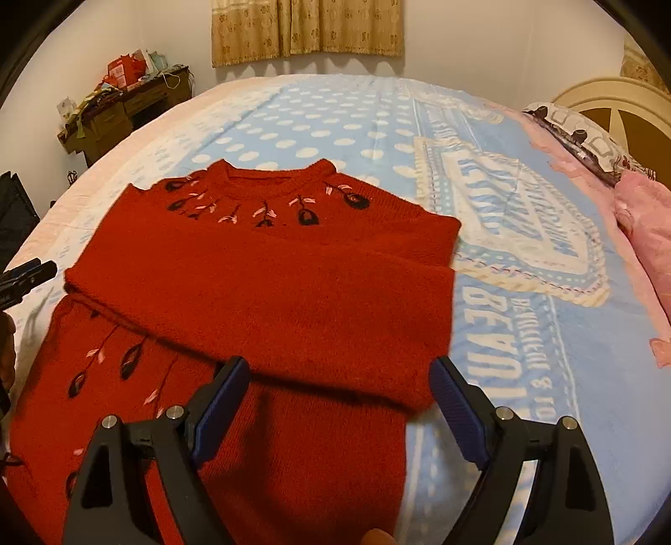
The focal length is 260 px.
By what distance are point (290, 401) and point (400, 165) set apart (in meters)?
0.30

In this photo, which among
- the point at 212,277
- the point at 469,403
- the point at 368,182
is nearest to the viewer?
the point at 469,403

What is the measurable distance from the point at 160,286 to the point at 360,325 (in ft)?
0.50

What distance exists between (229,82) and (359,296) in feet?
4.78

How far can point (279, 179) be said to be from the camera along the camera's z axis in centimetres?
27.6

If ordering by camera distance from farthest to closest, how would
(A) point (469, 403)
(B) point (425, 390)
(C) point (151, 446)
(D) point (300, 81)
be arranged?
(D) point (300, 81) > (B) point (425, 390) > (A) point (469, 403) > (C) point (151, 446)

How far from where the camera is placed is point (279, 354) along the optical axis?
0.422 feet

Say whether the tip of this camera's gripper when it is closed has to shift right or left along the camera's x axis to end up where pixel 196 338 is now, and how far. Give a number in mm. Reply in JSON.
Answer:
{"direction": "left", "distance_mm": 86}

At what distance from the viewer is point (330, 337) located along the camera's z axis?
135 millimetres

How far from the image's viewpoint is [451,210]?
24.6 centimetres

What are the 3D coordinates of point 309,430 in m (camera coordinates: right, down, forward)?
(-0.014, 0.071, 0.114)

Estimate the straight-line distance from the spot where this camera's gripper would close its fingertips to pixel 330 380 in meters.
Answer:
0.01

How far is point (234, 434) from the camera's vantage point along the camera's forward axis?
0.11m

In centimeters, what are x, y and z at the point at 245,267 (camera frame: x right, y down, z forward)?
(-6.6, -1.5, 17.6)

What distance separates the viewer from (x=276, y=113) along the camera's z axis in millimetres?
459

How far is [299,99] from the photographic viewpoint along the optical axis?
52.8 centimetres

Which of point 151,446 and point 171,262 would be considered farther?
point 171,262

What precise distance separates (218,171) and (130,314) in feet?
0.73

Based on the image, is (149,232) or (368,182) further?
(368,182)

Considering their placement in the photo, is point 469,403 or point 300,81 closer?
point 469,403

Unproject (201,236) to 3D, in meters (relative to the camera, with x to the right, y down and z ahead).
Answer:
(-0.120, -0.046, 0.203)

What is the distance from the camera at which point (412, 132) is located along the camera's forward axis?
1.237 ft

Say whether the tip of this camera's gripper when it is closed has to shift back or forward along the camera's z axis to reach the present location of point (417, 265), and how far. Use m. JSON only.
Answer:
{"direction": "forward", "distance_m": 0.034}

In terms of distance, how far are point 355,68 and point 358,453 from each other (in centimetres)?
223.7

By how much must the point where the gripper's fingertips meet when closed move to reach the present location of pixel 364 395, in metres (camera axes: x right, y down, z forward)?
(0.013, 0.018, -0.004)

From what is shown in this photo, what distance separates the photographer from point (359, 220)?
0.732 ft

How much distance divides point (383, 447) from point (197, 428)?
0.283ft
